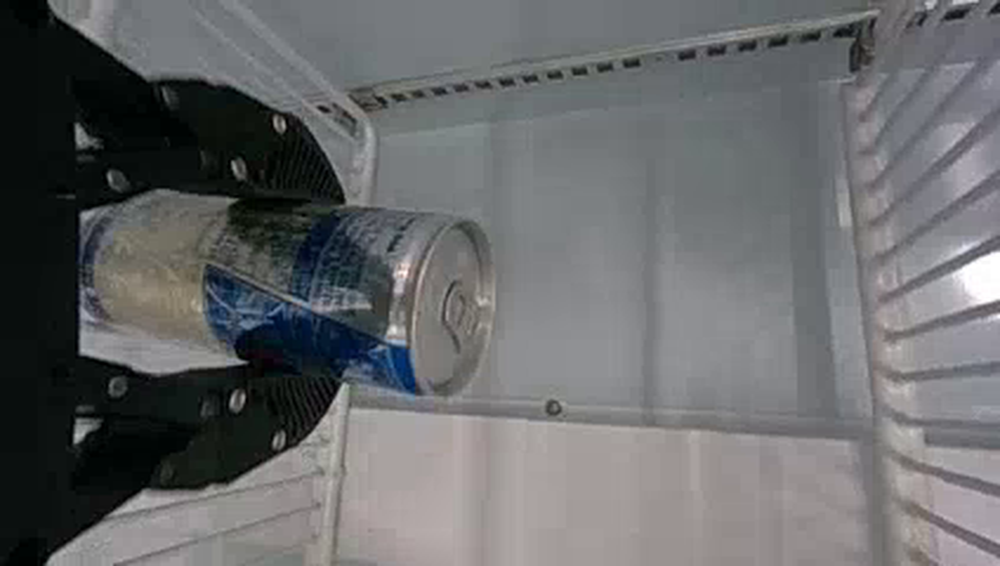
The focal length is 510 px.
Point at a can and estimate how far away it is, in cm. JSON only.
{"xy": [336, 291], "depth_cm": 13.5}
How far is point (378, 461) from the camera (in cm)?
29.5
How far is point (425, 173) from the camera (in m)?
0.343
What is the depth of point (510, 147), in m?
0.328
